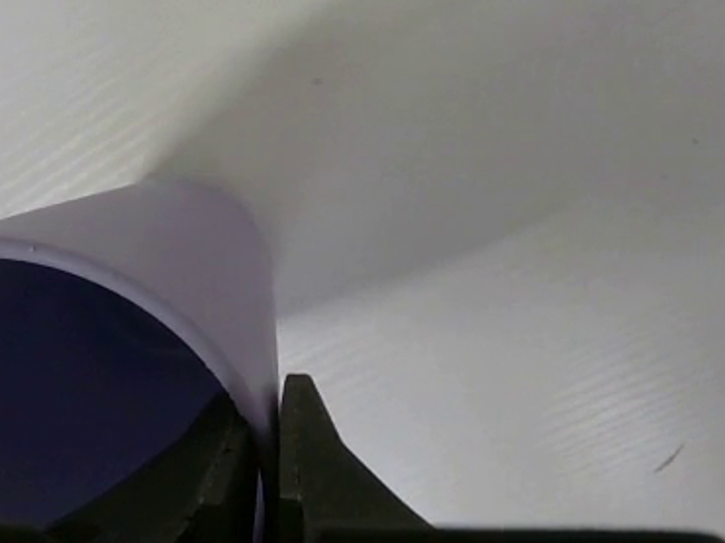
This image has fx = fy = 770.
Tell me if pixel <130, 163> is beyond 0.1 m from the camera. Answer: yep
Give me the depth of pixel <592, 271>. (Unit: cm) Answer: ~25.6 cm
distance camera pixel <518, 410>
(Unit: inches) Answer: ~10.5 in
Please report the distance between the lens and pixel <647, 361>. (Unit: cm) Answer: ~26.2 cm
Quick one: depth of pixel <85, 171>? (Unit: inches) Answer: ~9.8 in
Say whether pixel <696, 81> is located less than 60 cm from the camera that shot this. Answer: yep
